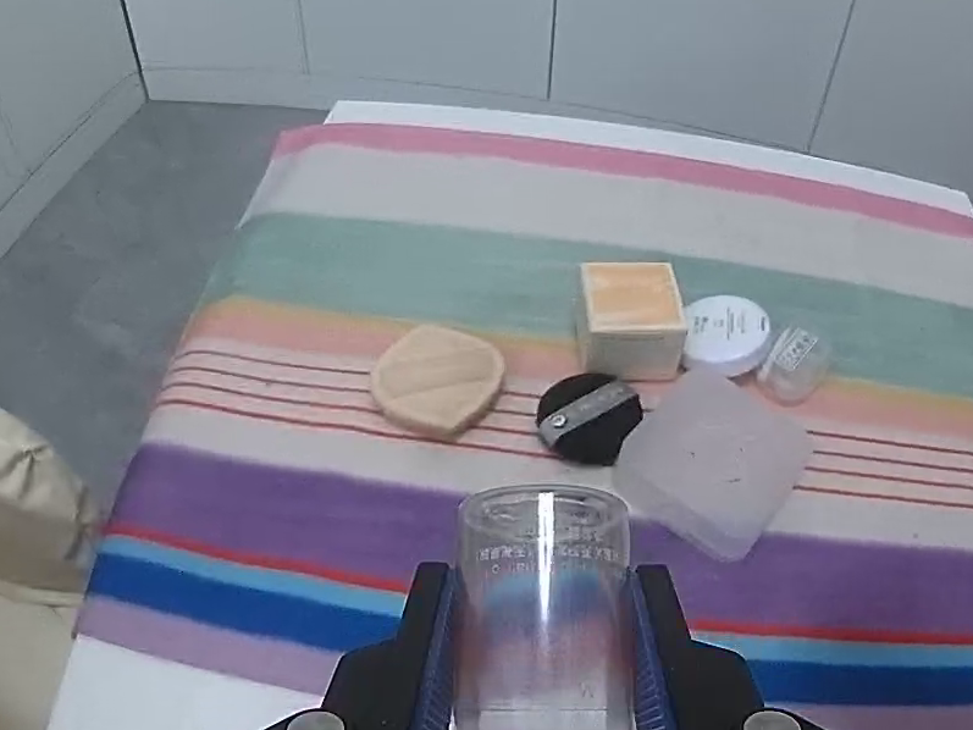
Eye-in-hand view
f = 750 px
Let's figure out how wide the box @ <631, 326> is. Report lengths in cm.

6

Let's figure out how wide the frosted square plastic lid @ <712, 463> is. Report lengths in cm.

8

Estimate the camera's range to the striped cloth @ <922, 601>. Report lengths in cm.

34

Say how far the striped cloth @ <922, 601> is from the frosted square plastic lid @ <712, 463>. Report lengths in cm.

13

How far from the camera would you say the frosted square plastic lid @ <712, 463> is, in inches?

14

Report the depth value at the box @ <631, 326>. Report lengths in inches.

15

